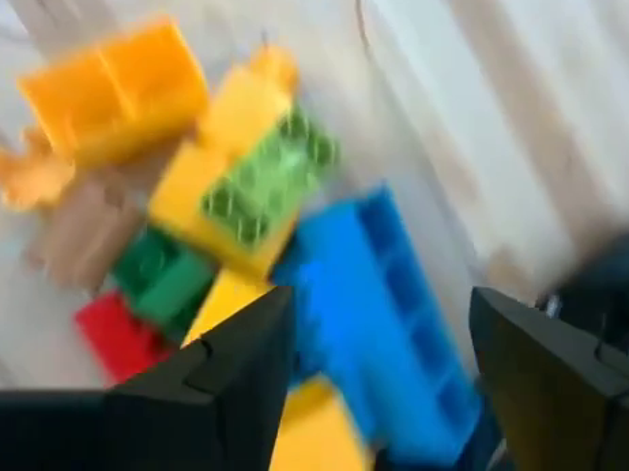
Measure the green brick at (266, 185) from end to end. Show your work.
Actual size ≈ 6.1 cm
Edge pixels: (224, 226), (322, 132)
Size in the image = √((322 − 224)² + (226 − 132)²) = 136 px
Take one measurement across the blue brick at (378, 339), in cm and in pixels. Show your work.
Actual size ≈ 6.1 cm
Edge pixels: (320, 365), (439, 314)
Size in the image = √((439 − 320)² + (365 − 314)²) = 129 px
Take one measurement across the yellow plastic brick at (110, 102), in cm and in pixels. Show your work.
Actual size ≈ 6.4 cm
Edge pixels: (46, 131), (196, 64)
Size in the image = √((196 − 46)² + (131 − 64)²) = 164 px
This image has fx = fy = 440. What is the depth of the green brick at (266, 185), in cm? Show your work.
Depth = focal length × actual size ÷ size in the image = 440 × 6.1 ÷ 136 = 19.7 cm
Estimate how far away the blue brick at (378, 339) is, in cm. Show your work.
Depth = focal length × actual size ÷ size in the image = 440 × 6.1 ÷ 129 = 20.8 cm
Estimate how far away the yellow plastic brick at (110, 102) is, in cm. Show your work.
Depth = focal length × actual size ÷ size in the image = 440 × 6.4 ÷ 164 = 17.2 cm
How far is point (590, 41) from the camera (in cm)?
31.3
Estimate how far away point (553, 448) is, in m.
0.07
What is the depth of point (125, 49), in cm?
17.6
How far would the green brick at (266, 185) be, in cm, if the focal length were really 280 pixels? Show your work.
Depth = focal length × actual size ÷ size in the image = 280 × 6.1 ÷ 136 = 12.6 cm
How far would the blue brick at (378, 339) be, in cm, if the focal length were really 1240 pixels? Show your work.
Depth = focal length × actual size ÷ size in the image = 1240 × 6.1 ÷ 129 = 58.6 cm
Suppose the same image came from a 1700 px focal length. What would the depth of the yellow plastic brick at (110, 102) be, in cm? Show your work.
Depth = focal length × actual size ÷ size in the image = 1700 × 6.4 ÷ 164 = 66.3 cm
